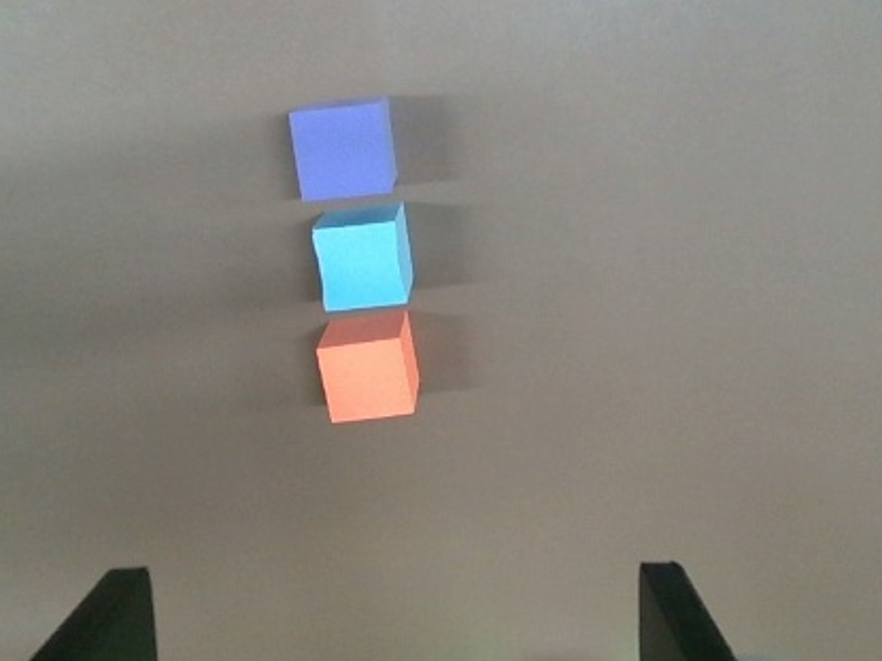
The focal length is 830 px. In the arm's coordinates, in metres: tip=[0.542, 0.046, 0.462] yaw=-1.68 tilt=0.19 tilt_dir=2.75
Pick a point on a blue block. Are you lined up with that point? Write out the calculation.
Blue block: at (364, 253)
Spot straight below the gripper: (465, 171)
Error right in the picture: about -0.069 m
Error up in the picture: about -0.049 m
Picture right, in the arm's axes = (cos(yaw), sin(yaw)) = (cos(-1.68), sin(-1.68)) = (-0.109, -0.994)
Picture up, in the arm's axes = (-sin(yaw), cos(yaw)) = (0.994, -0.109)
Move = error right * picture right + error up * picture up = -0.069 * (-0.109, -0.994) + (-0.049) * (0.994, -0.109) = (-0.041, 0.074) m
Target = tip + move = (0.542, 0.046) + (-0.041, 0.074) = (0.501, 0.120) m
Length of the move = sqrt((-0.041)^2 + 0.074^2) = 0.085 m
Lined up (within 0.02 m)? 0.085 >= 0.02, so no
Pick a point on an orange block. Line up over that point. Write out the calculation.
Orange block: at (368, 360)
Spot straight below the gripper: (465, 171)
Error right in the picture: about -0.068 m
Error up in the picture: about -0.125 m
Picture right, in the arm's axes = (cos(yaw), sin(yaw)) = (cos(-1.68), sin(-1.68)) = (-0.109, -0.994)
Picture up, in the arm's axes = (-sin(yaw), cos(yaw)) = (0.994, -0.109)
Move = error right * picture right + error up * picture up = -0.068 * (-0.109, -0.994) + (-0.125) * (0.994, -0.109) = (-0.117, 0.081) m
Target = tip + move = (0.542, 0.046) + (-0.117, 0.081) = (0.425, 0.127) m
Length of the move = sqrt((-0.117)^2 + 0.081^2) = 0.142 m
Lined up already (within 0.02 m)? 0.142 >= 0.02, so no
